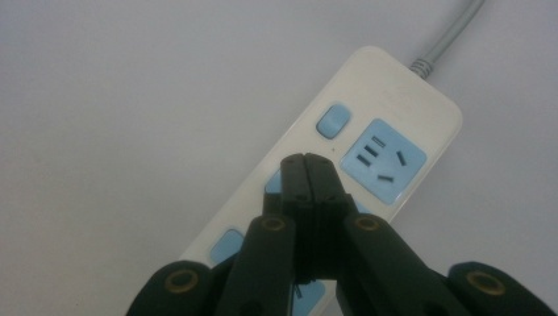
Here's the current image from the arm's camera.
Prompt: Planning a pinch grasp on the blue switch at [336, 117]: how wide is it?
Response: 1.1 cm

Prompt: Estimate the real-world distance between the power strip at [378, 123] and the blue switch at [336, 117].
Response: 2.3 cm

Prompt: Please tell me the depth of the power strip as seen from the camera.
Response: 15.2 cm

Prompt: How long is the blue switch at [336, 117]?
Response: 2.0 cm

